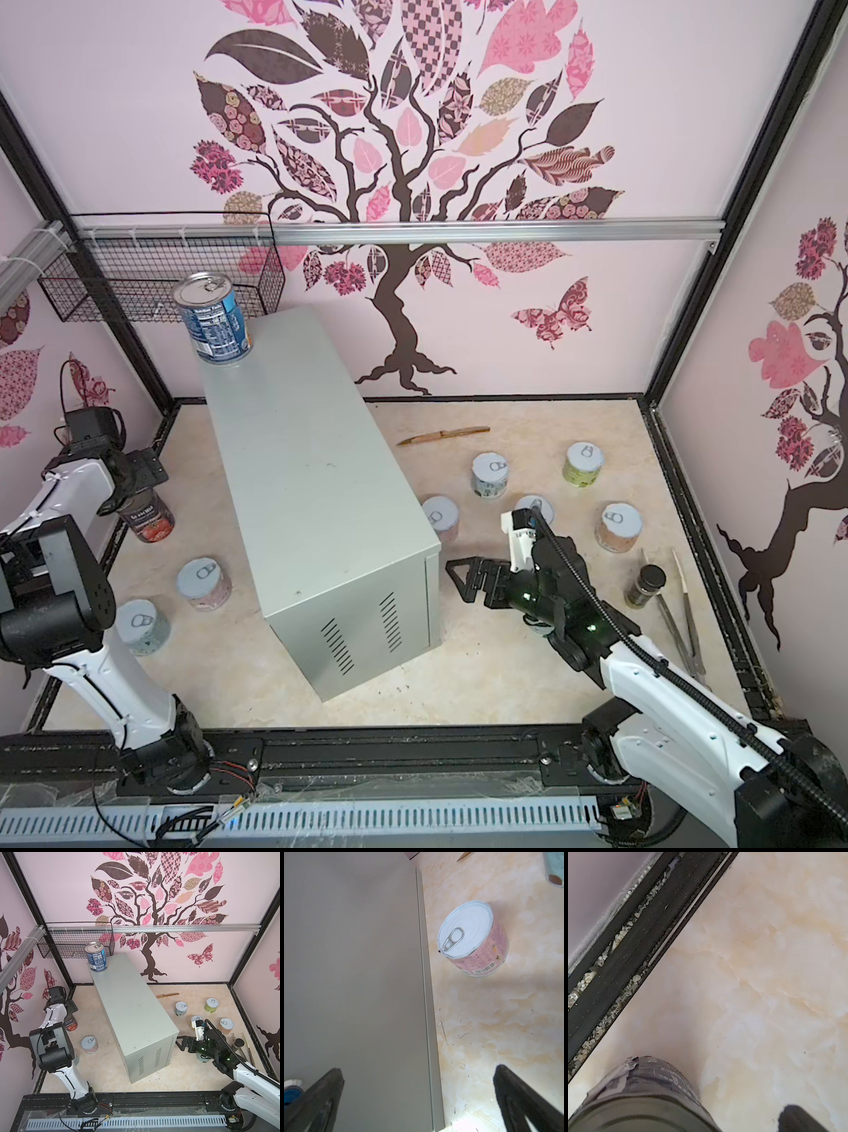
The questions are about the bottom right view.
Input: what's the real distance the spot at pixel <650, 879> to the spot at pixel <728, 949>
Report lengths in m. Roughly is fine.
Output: Straight line: 0.11 m.
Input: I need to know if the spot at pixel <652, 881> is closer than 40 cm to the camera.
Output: yes
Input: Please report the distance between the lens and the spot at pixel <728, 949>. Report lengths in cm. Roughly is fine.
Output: 22 cm.
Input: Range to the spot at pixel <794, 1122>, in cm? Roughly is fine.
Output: It's roughly 10 cm from the lens.
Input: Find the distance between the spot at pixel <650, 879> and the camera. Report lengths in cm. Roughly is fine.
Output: Around 27 cm.
